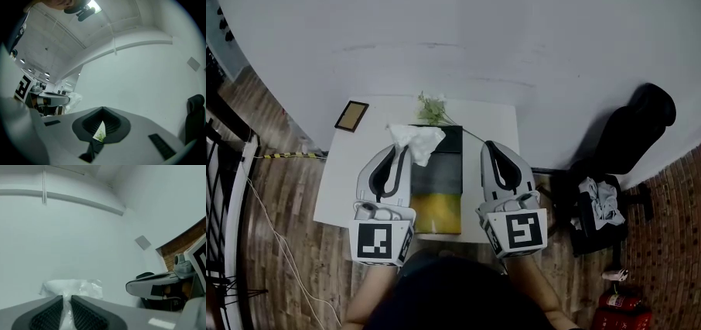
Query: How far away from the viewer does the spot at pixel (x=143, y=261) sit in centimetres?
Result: I'd say 132.6cm.
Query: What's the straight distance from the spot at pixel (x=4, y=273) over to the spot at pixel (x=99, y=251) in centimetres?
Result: Somewhere around 76.2cm.
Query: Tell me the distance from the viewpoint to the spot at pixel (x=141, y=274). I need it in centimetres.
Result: Around 102.5cm.
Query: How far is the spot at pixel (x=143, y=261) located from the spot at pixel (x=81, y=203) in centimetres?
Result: Around 115.7cm, point to point.
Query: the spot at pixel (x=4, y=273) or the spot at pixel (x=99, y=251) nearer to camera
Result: The closer one is the spot at pixel (x=4, y=273).
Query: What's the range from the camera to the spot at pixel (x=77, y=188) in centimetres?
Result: That's 110.3cm.
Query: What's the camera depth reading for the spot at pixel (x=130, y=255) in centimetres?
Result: The depth is 116.0cm.
